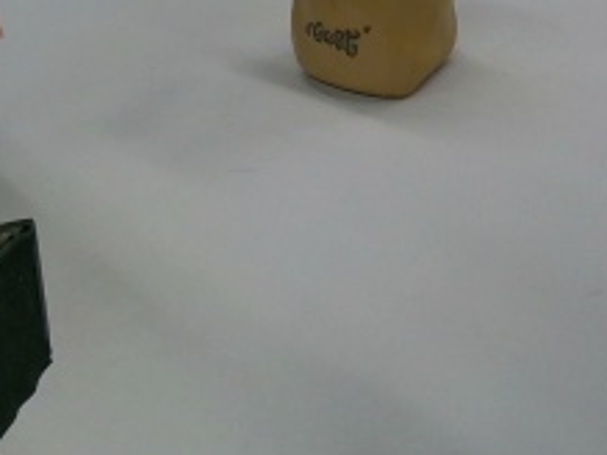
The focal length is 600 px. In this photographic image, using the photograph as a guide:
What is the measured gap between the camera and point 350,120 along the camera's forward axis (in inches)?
11.48

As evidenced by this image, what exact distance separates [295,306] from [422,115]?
124mm

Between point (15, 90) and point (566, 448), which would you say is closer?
point (566, 448)

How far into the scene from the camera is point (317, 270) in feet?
0.735

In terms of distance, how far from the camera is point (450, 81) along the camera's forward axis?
0.303m

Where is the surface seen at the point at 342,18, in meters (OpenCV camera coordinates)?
(0.018, -0.097, 0.277)

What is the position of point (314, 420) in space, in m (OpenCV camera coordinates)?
(0.003, 0.057, 0.181)

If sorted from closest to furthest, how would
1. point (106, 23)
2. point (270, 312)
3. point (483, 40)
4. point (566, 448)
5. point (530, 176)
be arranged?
point (566, 448), point (270, 312), point (530, 176), point (483, 40), point (106, 23)

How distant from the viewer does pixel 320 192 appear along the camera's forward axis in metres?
0.255

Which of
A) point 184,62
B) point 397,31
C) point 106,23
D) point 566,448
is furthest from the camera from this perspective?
point 106,23

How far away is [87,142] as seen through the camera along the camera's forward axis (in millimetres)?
310

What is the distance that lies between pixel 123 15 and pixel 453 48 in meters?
0.250

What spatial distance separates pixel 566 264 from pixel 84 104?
0.879 feet

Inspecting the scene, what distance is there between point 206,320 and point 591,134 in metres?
0.178

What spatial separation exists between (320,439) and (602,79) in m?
0.220

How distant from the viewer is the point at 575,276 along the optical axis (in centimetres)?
20.6

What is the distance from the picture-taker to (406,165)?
26.1 centimetres

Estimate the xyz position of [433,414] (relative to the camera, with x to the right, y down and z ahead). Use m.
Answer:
(0.037, 0.054, 0.177)

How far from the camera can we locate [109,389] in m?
0.198

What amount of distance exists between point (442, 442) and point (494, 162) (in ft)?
0.417

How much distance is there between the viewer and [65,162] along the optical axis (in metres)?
0.300

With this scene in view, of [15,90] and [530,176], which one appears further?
[15,90]

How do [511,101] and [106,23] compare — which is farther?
[106,23]
